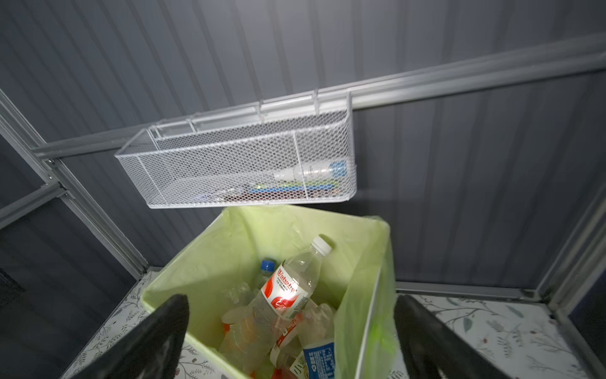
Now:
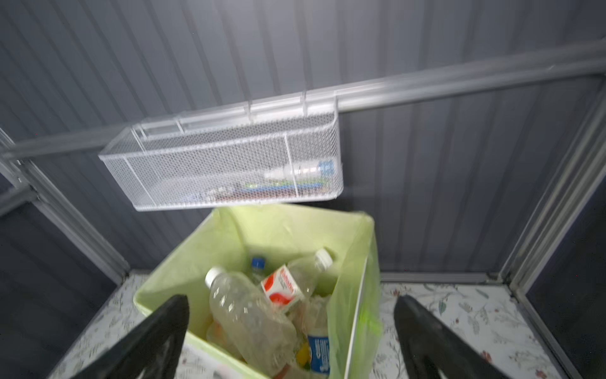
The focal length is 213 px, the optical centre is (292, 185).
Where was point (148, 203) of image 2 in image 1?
[160, 203]
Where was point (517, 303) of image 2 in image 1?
[559, 325]
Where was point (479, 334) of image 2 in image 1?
[511, 358]
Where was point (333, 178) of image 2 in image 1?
[345, 180]
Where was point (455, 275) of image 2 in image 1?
[482, 289]
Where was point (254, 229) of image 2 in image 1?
[264, 230]
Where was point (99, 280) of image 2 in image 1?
[119, 275]
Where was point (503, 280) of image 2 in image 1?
[541, 298]
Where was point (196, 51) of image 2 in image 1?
[209, 51]
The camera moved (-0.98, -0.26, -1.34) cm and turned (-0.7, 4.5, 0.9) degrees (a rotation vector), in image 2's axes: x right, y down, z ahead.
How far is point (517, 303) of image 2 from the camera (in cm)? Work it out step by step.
Same point in image 1: (559, 325)
Lens distortion: small, but non-square pixels can throw off triangulation
Estimated depth ≈ 47.3 cm
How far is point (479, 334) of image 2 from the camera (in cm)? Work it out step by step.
Same point in image 1: (511, 358)
Lens distortion: small, but non-square pixels can throw off triangulation
Estimated depth ≈ 43.2 cm
